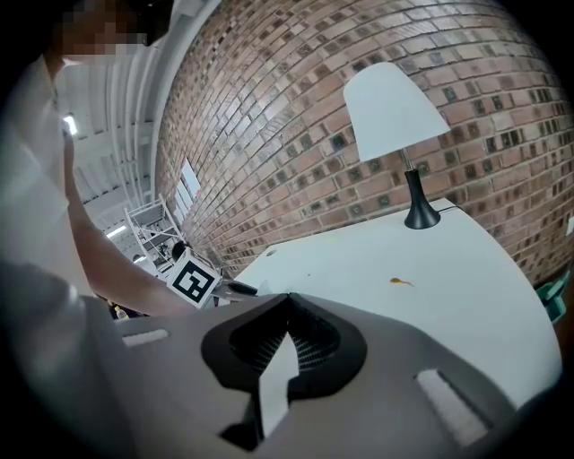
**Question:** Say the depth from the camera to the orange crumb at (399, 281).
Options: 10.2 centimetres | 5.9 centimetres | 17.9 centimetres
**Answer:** 17.9 centimetres

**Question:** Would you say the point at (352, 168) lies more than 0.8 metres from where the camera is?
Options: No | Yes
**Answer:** No

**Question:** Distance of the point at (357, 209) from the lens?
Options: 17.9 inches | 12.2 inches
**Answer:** 17.9 inches

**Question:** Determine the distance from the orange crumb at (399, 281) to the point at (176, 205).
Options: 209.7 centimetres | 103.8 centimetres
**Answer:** 209.7 centimetres

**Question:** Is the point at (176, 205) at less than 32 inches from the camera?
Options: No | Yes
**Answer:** No

